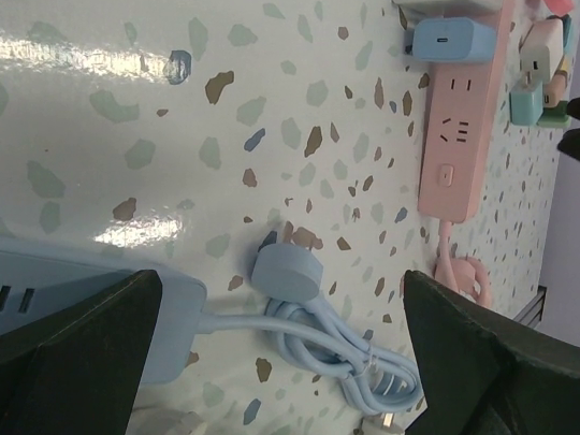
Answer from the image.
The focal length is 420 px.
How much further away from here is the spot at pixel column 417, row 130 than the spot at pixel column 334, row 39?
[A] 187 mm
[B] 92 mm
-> [B]
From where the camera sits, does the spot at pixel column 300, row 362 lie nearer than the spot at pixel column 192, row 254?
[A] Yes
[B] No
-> [B]
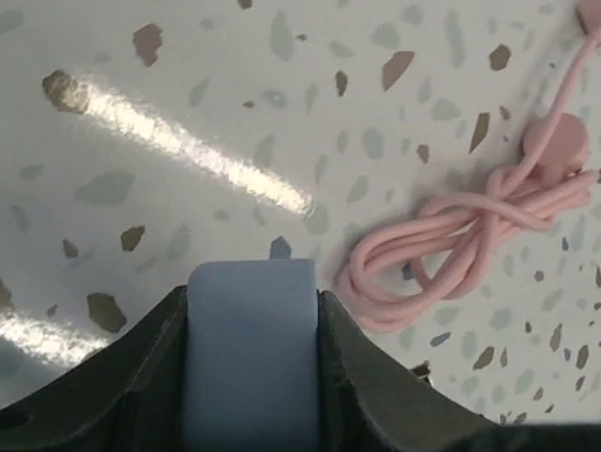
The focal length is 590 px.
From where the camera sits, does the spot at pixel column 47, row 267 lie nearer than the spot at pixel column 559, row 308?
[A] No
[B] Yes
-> [B]
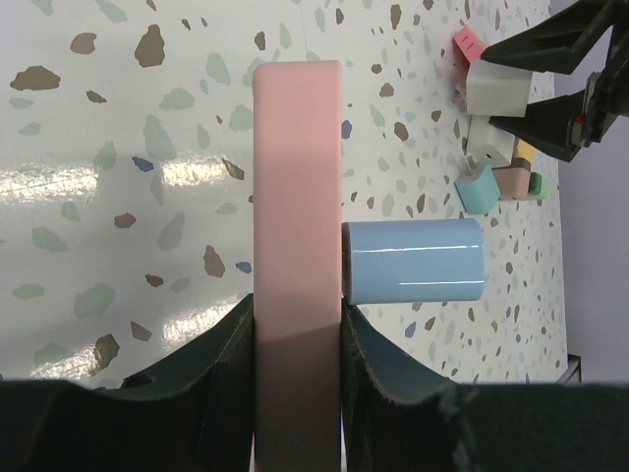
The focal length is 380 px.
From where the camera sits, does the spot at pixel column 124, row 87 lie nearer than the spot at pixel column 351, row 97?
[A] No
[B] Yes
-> [B]
